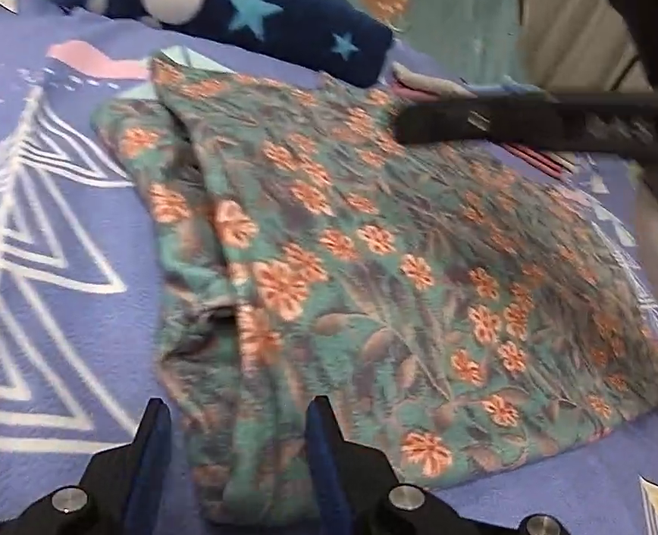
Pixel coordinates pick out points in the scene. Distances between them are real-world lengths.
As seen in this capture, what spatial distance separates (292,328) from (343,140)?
0.168 meters

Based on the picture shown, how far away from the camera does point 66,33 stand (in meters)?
0.287

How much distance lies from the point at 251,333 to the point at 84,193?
10.2cm

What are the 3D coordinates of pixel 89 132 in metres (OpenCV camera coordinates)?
(-0.115, -0.069, 0.202)

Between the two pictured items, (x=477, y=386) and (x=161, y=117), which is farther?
(x=161, y=117)

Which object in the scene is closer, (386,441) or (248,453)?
(248,453)

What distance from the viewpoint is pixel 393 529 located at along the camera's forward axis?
7.1 centimetres

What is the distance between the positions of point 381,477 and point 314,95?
0.942 feet

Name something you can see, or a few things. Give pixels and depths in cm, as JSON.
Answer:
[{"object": "floral garment", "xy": [369, 286], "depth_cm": 17.8}, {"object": "navy star-print roll", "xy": [233, 13], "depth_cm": 39.3}]

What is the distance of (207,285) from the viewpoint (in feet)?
0.459

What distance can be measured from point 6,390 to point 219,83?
224 mm

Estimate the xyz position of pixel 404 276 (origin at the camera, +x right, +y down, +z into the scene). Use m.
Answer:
(0.032, 0.003, 0.195)

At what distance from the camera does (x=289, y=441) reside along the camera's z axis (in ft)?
0.401

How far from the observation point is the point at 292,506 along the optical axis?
4.46 inches

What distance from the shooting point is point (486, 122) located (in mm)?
161

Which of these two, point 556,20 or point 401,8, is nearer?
point 401,8

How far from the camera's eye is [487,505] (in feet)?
0.482

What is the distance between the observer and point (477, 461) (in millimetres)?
152
